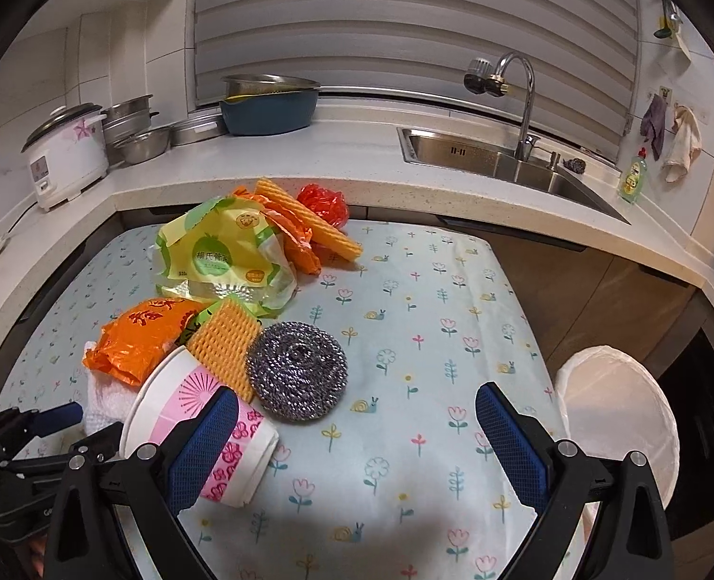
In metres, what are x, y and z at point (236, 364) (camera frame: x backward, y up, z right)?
(-0.203, -0.055, -0.091)

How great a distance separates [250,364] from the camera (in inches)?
7.40

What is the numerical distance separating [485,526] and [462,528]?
1.8cm

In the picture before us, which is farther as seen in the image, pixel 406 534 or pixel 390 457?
pixel 390 457

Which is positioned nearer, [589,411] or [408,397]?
[408,397]

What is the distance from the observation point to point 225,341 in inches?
8.05

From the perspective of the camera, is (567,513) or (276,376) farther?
(276,376)

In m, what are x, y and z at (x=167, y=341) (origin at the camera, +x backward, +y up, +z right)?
(-0.162, -0.032, -0.125)

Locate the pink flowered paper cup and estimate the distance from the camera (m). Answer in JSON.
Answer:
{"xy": [174, 400], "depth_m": 0.139}

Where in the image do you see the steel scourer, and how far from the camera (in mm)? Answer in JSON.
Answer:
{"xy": [298, 370], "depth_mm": 187}

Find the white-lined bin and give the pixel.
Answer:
[617, 415]

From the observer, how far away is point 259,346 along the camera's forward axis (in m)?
0.194

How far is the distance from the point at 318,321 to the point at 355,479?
0.488 feet

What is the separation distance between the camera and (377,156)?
1.610 feet

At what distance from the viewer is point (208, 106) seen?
82.4 centimetres

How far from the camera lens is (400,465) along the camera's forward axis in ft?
0.568

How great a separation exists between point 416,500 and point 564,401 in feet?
0.616

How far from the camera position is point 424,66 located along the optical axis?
0.714m

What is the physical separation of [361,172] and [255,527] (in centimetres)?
43.3

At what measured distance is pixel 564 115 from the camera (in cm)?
72.3
